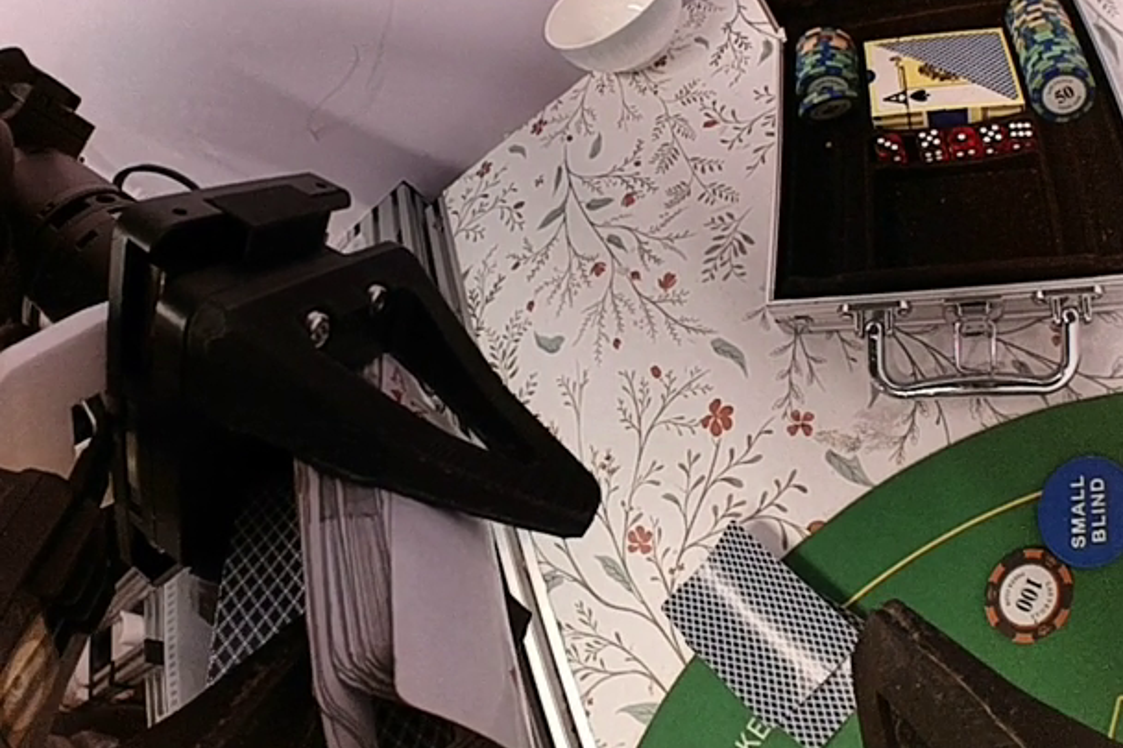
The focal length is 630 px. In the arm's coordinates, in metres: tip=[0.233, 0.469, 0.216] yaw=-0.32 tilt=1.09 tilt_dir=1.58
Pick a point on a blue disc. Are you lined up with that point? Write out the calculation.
Blue disc: pixel (1090, 506)
Where the gripper would land if lowered straight down: (839, 647)
Error right in the image ≈ 0.120 m
Error up in the image ≈ 0.035 m
Image right, in the arm's axes = (cos(yaw), sin(yaw)) = (cos(-0.32), sin(-0.32)) = (0.949, -0.315)
Image up, in the arm's axes = (-sin(yaw), cos(yaw)) = (0.315, 0.949)
Move = error right × image right + error up × image up = 0.120 × (0.949, -0.315) + 0.035 × (0.315, 0.949) = (0.125, -0.005) m
New position = tip + move = (0.233, 0.469) + (0.125, -0.005) = (0.358, 0.464) m
Distance to move = √(0.125² + (-0.005)²) = 0.125 m
Lined up (within 0.02 m)? 0.125 ≥ 0.02, so no
